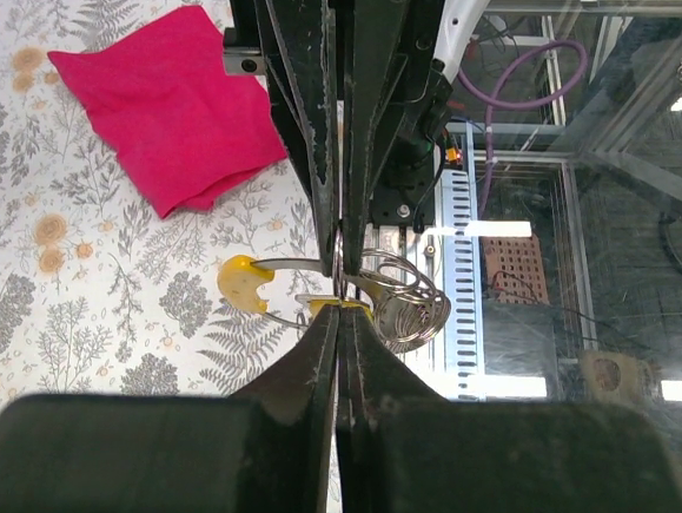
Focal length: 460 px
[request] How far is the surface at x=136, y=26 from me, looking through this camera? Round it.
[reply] about 65 centimetres
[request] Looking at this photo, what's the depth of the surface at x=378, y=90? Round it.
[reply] about 12 centimetres
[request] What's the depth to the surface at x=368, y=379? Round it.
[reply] about 9 centimetres
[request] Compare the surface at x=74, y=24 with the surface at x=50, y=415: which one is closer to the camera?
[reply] the surface at x=50, y=415
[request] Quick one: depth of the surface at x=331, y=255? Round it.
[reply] about 14 centimetres
